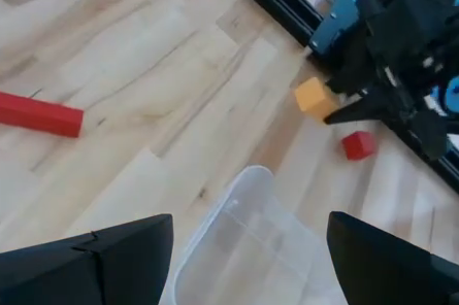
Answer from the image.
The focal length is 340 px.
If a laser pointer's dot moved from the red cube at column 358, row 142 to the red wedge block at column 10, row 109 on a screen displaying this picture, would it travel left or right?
left
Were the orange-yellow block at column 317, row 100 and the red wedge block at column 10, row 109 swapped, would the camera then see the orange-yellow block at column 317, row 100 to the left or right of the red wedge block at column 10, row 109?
left
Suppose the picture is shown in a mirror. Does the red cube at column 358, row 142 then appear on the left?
yes
